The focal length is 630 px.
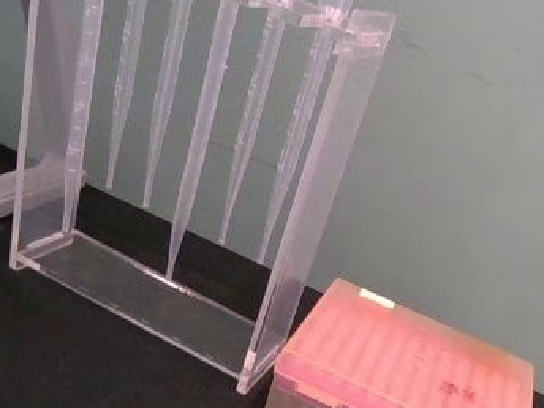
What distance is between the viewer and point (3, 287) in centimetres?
33.7

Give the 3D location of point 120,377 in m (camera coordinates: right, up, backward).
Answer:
(-0.072, -0.083, -0.297)

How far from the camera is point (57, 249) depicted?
0.366m

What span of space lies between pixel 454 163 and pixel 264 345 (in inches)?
15.57

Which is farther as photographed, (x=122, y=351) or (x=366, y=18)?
(x=122, y=351)

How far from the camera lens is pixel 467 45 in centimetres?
60.5

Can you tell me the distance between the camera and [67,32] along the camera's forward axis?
12.24 inches

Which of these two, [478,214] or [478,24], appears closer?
[478,24]

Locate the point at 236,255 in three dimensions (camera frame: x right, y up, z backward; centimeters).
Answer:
(-2.4, -3.6, -43.1)

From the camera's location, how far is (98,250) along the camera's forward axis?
375 millimetres

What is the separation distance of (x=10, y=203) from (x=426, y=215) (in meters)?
0.425

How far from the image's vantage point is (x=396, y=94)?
2.122ft

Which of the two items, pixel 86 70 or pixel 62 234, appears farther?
pixel 62 234

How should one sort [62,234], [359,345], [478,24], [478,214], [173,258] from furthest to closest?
1. [478,214]
2. [478,24]
3. [62,234]
4. [173,258]
5. [359,345]

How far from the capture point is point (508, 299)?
0.661 metres

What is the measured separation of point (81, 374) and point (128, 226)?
0.489 ft

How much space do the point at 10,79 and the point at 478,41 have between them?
1.912ft

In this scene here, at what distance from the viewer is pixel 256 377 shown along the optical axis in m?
0.317

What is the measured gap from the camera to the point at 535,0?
1.878ft

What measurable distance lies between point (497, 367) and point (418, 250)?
392 millimetres

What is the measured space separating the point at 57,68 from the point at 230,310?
6.08 inches

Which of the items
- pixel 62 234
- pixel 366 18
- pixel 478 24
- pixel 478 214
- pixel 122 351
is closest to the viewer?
pixel 366 18

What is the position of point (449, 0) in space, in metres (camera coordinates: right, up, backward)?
(0.170, 0.192, -0.601)
